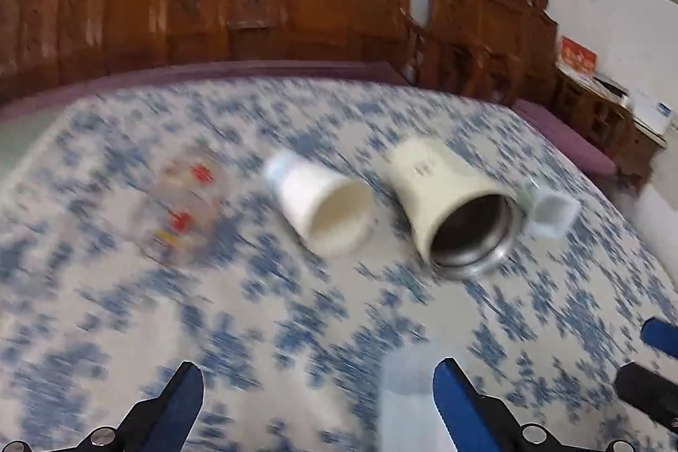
The estimated width of the white paper cup located at (327, 206) is 59 millimeters.
From the viewpoint of this photo, the white paper cup located at (327, 206) is 259 millimeters away.
The estimate for the length of the white paper cup located at (327, 206) is 92 millimeters.
